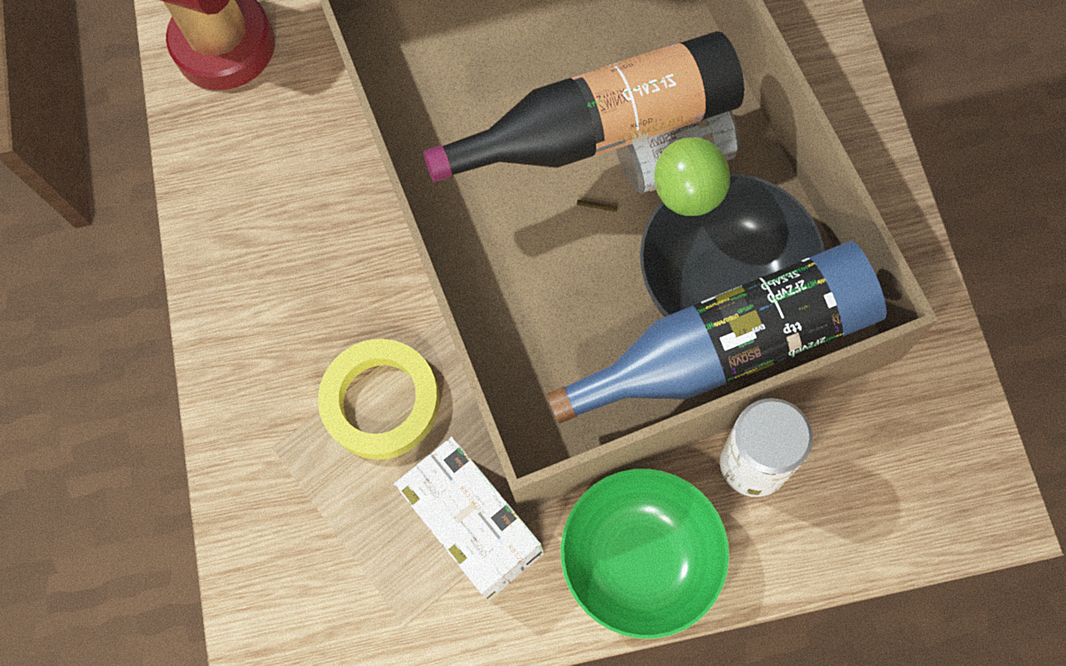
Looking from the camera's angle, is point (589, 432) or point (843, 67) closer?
point (589, 432)

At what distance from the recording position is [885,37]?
85.57 inches

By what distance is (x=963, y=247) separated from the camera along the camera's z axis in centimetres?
202.8

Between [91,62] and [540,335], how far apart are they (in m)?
1.569

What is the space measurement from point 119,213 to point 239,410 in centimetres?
120.4

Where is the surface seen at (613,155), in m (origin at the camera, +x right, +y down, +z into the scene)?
(0.084, -0.187, 1.152)

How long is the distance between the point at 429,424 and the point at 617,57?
0.451 m

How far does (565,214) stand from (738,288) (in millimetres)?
235

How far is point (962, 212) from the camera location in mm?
2050

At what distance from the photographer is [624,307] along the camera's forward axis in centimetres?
109.9

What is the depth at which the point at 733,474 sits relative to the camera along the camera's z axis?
100.1cm

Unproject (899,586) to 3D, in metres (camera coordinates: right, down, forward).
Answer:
(0.336, 0.233, 1.007)

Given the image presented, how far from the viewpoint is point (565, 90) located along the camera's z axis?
3.281ft

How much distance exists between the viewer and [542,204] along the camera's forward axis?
3.736 feet

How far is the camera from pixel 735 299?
0.957 meters

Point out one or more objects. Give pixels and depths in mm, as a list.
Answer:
- bowl (645, 554): 1023 mm
- box (470, 518): 968 mm

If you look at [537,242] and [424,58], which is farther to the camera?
[424,58]
